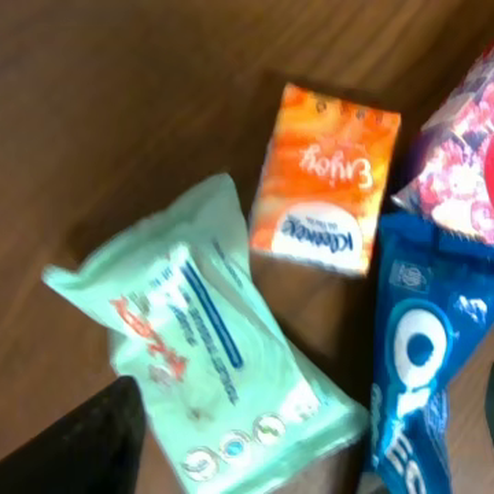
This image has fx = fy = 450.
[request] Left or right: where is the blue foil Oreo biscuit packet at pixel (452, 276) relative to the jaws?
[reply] Looks like right.
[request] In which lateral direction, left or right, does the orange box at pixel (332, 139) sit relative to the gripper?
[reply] Confirmed: right.
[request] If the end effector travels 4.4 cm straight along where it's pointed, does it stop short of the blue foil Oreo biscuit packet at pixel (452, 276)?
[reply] yes
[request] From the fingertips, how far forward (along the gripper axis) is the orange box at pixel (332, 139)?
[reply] Roughly 12.0 cm ahead of the tips.
